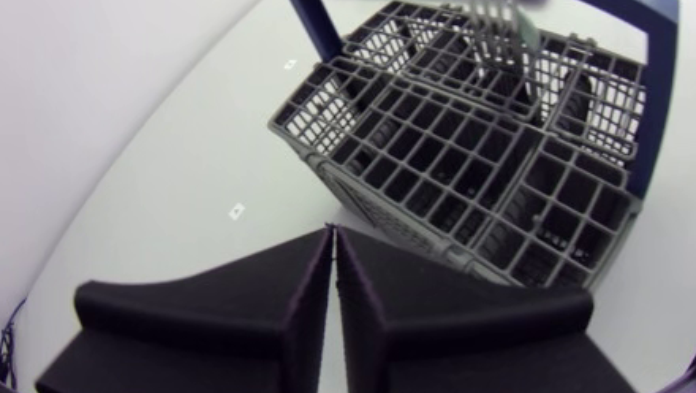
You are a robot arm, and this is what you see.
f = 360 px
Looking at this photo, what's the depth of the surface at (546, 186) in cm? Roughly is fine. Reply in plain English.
Along the camera's viewing axis, the surface at (546, 186) is 16 centimetres out.
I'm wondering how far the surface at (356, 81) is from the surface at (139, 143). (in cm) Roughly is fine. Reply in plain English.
A straight line from the surface at (139, 143) to the surface at (356, 81) would be 51 centimetres long.
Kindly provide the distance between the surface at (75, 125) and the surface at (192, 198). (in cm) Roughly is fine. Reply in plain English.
A string stretched from the surface at (75, 125) to the surface at (192, 198) would measure 33 centimetres.
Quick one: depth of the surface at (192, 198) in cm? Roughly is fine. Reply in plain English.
From where the picture was taken, the surface at (192, 198) is about 43 centimetres away.
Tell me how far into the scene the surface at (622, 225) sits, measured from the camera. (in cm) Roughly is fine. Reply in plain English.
The camera sees the surface at (622, 225) at a depth of 12 centimetres.
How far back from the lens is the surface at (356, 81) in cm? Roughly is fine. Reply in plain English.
The camera sees the surface at (356, 81) at a depth of 23 centimetres.
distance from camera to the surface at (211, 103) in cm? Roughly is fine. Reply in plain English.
The depth of the surface at (211, 103) is 52 centimetres.
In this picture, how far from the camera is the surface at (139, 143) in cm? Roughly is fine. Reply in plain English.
Measured from the camera, the surface at (139, 143) is 56 centimetres away.
